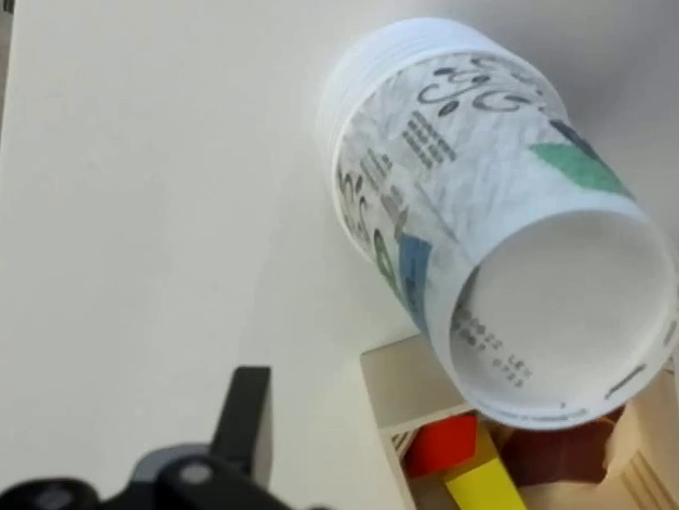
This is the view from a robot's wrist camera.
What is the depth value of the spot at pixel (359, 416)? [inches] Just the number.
15.8

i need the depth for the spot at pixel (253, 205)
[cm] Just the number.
34.5

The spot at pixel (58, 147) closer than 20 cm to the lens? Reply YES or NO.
NO

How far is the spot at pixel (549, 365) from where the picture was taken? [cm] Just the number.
20.3

